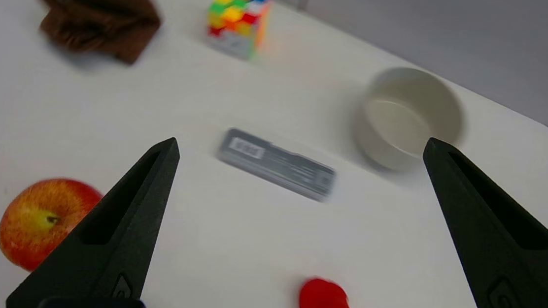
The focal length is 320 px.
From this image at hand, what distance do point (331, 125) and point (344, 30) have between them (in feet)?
0.511

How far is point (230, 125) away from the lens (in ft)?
1.230

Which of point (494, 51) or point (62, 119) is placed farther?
point (494, 51)

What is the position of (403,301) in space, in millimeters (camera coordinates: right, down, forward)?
(130, 148, 315)

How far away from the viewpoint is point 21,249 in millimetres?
231

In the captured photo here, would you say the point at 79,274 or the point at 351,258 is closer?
the point at 79,274

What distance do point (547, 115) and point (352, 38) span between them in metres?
0.285

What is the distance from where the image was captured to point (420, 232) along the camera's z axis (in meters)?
0.352

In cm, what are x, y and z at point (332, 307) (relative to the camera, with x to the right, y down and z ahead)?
(5.0, 13.3, 27.3)

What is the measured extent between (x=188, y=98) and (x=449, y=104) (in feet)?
0.990

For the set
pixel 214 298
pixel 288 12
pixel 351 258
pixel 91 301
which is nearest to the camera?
pixel 91 301

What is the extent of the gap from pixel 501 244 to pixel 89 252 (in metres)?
0.100

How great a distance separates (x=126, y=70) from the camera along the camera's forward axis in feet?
1.268

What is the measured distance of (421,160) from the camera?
0.330 m

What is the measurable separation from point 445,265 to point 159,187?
0.341 m

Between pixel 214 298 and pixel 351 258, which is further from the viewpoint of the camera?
pixel 351 258

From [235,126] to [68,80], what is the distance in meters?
0.198

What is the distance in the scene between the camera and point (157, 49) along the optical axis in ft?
1.341

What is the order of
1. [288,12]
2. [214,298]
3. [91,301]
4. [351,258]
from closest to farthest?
[91,301] < [214,298] < [351,258] < [288,12]

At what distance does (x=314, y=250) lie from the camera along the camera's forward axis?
12.77 inches

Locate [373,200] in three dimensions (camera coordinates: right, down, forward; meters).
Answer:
(0.112, 0.053, 0.361)

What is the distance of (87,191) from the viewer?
10.14 inches

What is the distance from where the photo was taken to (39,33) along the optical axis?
1.275 ft
